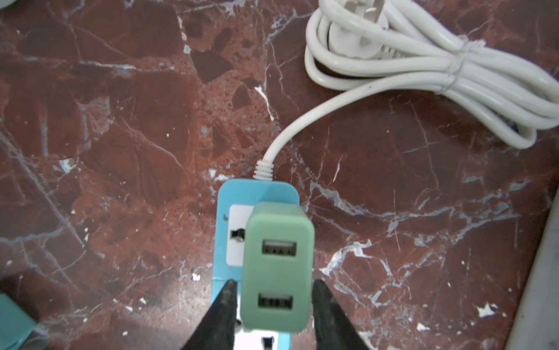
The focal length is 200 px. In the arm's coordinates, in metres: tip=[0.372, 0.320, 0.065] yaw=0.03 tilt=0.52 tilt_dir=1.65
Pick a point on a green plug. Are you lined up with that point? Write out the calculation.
Green plug: pixel (278, 224)
Where the gripper would land: (269, 289)
Error right in the picture ≈ 0.004 m
Error up in the picture ≈ 0.033 m
Picture right, in the arm's axes = (cos(yaw), sin(yaw)) = (cos(0.03), sin(0.03)) = (1.000, 0.030)
Picture up, in the arm's axes = (-sin(yaw), cos(yaw)) = (-0.030, 1.000)
Move = error right * picture right + error up * picture up = 0.004 * (1.000, 0.030) + 0.033 * (-0.030, 1.000) = (0.003, 0.033) m
Goal = tip + move = (0.372, 0.320) + (0.003, 0.033) = (0.375, 0.353) m
Distance to move = sqrt(0.003^2 + 0.033^2) = 0.033 m
Lined up (within 0.02 m)? 0.033 >= 0.02, so no
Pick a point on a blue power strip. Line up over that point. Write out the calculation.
Blue power strip: pixel (223, 197)
Where the gripper would land: (269, 289)
Error right in the picture ≈ -0.028 m
Error up in the picture ≈ 0.040 m
Picture right, in the arm's axes = (cos(yaw), sin(yaw)) = (cos(0.03), sin(0.03)) = (1.000, 0.030)
Picture up, in the arm's axes = (-sin(yaw), cos(yaw)) = (-0.030, 1.000)
Move = error right * picture right + error up * picture up = -0.028 * (1.000, 0.030) + 0.040 * (-0.030, 1.000) = (-0.029, 0.039) m
Goal = tip + move = (0.372, 0.320) + (-0.029, 0.039) = (0.343, 0.359) m
Distance to move = sqrt((-0.029)^2 + 0.039^2) = 0.049 m
Lined up before the move (within 0.02 m)? 0.049 >= 0.02, so no
